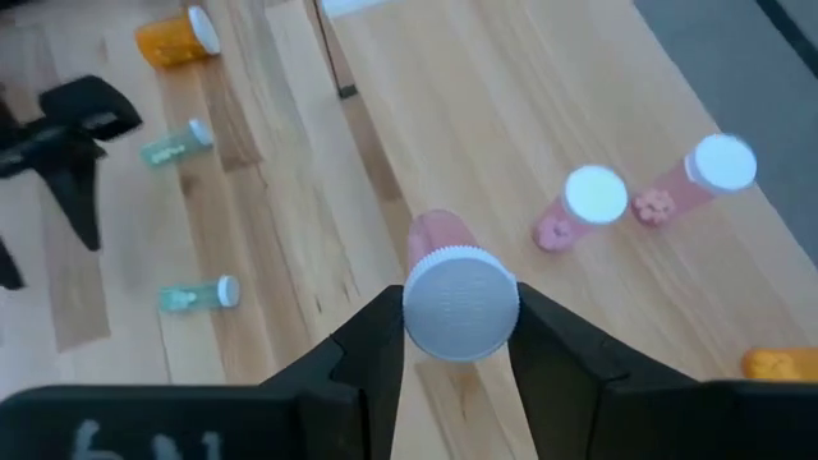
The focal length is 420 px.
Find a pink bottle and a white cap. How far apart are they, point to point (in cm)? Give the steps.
Pink bottle: at (713, 171), depth ≈ 17.9 cm
White cap: at (462, 298), depth ≈ 9.3 cm
Gap across the image ≈ 12.7 cm
Depth gap = 17.9 − 9.3 = 8.6 cm
Distance = √(gap across the image² + depth gap²) = √(12.7² + 8.6²) = 15.3 cm
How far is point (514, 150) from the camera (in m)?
0.25
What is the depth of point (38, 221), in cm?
39.1
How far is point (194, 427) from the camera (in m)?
0.04
